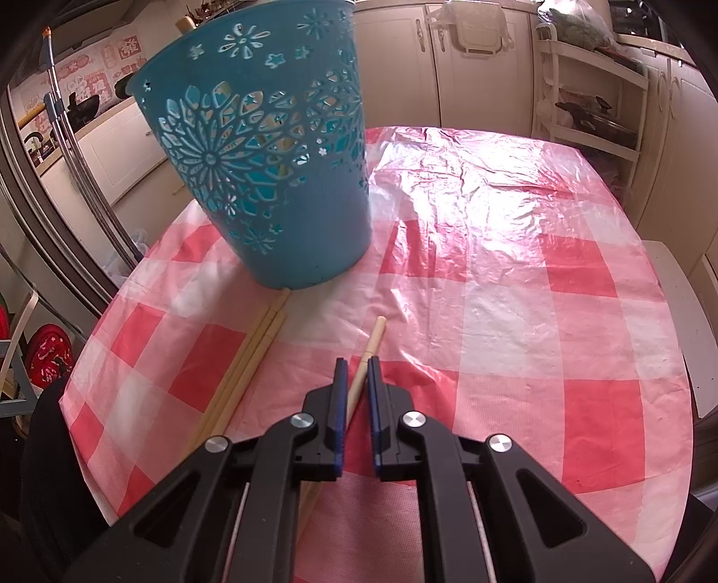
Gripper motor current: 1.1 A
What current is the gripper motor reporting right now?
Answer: 1.1 A
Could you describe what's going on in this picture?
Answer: A black two-jawed gripper is positioned around a thin wooden stick on a table with a shiny red and white checked cover. More sticks lie to the left, near a blue basket with flower-shaped cutouts. Behind the table is a kitchen with pale cabinets and a white shelf rack.
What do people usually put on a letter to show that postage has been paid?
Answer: A stamp
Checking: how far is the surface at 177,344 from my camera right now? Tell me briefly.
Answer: Somewhere near 163 millimeters.
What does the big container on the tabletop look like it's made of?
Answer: Plastic
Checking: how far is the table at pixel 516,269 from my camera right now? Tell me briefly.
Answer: 150 millimeters from the camera.
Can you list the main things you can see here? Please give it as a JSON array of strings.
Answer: ["blue basket", "wooden sticks", "checked tablecloth", "table", "black gripper", "kitchen cabinets", "white shelf rack"]
